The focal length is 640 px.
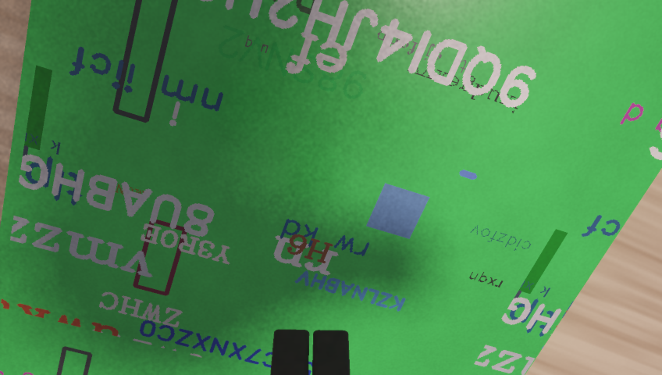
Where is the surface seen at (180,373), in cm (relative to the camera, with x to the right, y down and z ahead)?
(-4.5, 5.5, 19.2)

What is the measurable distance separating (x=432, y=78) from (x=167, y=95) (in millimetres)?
62

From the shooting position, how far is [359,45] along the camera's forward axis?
147 millimetres

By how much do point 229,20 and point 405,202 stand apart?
0.206 ft

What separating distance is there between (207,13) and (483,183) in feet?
0.26

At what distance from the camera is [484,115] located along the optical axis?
0.15 metres

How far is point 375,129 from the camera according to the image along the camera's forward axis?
15.6cm

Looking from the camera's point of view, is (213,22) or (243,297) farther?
(243,297)

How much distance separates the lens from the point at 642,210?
7.32 inches

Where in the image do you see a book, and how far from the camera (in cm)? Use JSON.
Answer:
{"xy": [318, 179], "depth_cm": 16.2}

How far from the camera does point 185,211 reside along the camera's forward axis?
16.6cm

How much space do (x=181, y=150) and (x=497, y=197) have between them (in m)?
0.08

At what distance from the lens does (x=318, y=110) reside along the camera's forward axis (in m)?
0.15

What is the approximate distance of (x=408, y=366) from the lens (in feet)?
0.63

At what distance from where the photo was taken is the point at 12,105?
0.550ft

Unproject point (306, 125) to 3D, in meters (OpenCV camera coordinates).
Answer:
(-0.006, -0.015, 0.155)

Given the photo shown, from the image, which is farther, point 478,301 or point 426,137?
point 478,301
